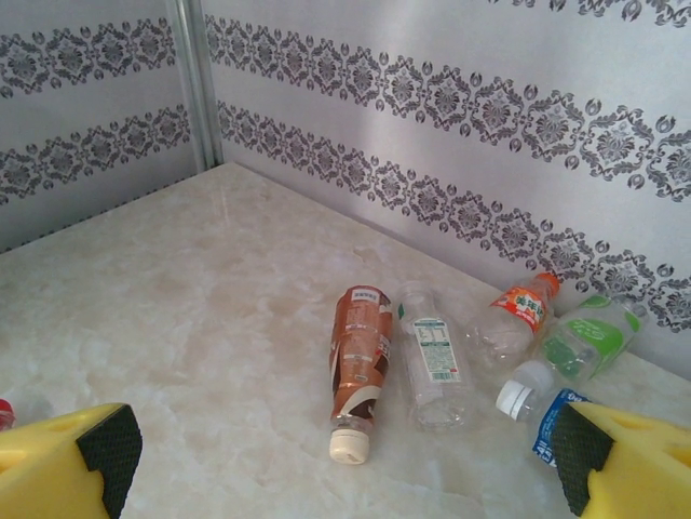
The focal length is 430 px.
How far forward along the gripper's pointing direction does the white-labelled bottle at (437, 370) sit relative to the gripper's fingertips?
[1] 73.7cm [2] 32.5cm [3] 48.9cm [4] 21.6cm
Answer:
4
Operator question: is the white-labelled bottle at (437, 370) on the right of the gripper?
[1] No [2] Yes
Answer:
2
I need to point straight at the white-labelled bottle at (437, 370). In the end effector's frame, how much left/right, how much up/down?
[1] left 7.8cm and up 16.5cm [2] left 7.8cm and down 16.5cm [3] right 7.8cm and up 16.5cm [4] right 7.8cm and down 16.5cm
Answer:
4
